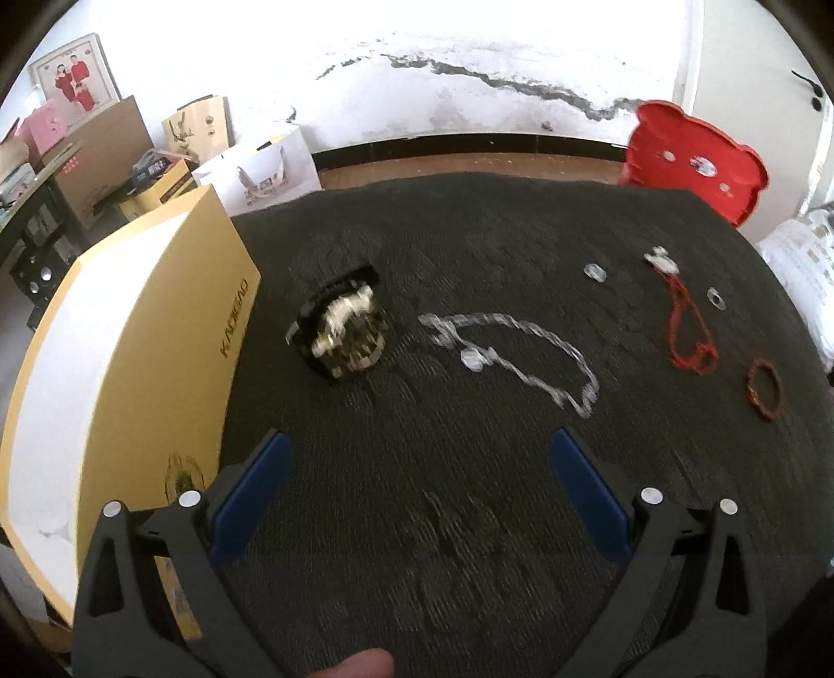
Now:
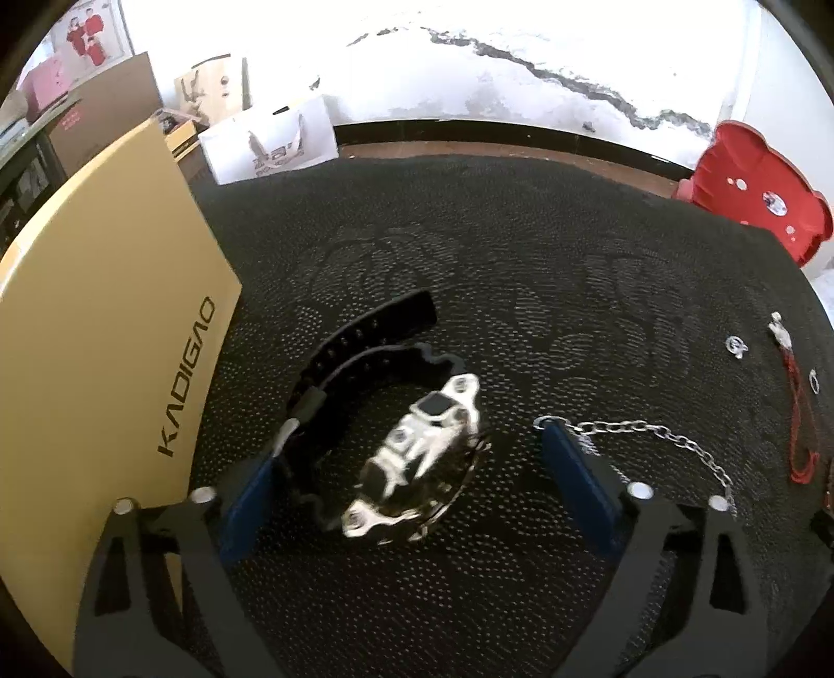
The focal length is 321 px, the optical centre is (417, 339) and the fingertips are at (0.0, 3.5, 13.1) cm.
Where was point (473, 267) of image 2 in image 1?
[405, 250]
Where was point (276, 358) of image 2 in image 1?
[283, 307]
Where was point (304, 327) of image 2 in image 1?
[298, 291]
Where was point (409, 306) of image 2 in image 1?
[360, 273]
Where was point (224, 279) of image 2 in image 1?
[252, 271]
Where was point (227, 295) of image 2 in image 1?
[253, 279]
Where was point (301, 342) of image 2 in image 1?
[297, 298]
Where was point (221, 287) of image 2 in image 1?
[250, 275]
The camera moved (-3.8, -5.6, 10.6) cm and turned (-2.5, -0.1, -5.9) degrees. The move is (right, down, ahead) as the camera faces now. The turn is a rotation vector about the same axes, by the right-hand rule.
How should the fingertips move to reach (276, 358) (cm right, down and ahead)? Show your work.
In image 1: (283, 307)
Lens distortion: too large to triangulate
Depth by eye: about 13.7 cm
Right of the camera: about -6.5 cm
Down from the camera: about 0.8 cm
Offset = (right, down, depth) - fingertips = (-6.5, 0.8, 13.7) - (0.0, 3.5, 13.1) = (-6.5, -2.7, 0.6) cm
If I closed now, would that point be between the fingertips? no
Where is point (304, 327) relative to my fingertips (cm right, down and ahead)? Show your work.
In image 1: (298, 291)
Lens distortion: too large to triangulate
Depth by eye: about 14.6 cm
Right of the camera: about -5.4 cm
Down from the camera: about -0.6 cm
Offset = (right, down, depth) - fingertips = (-5.4, -0.6, 14.6) - (0.0, 3.5, 13.1) = (-5.4, -4.1, 1.5) cm
If I closed now, would that point be between the fingertips? no
